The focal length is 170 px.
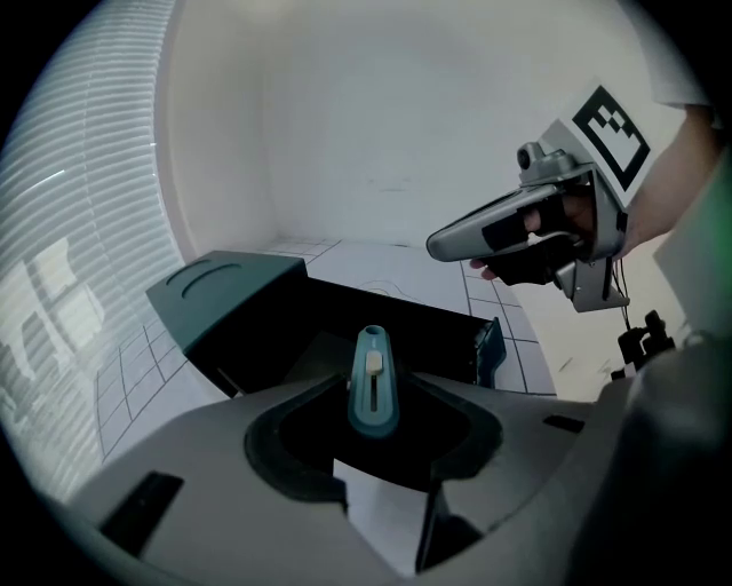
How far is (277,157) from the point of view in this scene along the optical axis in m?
0.369

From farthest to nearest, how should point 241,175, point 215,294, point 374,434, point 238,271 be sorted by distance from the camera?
point 241,175 → point 238,271 → point 215,294 → point 374,434

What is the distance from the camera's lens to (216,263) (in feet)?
0.636

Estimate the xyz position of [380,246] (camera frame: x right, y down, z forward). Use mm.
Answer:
(30, -104, 388)

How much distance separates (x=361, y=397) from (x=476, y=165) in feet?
1.343

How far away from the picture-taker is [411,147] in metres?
0.280

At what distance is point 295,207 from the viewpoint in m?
0.437

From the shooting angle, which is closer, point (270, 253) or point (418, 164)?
point (418, 164)

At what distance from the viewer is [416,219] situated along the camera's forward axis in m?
0.356

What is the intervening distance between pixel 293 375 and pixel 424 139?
1.450 feet

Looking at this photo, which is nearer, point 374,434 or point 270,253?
point 374,434

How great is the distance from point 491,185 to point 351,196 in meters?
0.303

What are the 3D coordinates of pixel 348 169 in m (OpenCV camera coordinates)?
(-0.043, -0.278, 0.344)

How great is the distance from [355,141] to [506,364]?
1.521 feet

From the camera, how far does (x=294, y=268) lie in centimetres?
17.6

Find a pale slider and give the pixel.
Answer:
[374,364]

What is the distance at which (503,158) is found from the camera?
22.9 centimetres

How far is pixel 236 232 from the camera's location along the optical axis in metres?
0.362
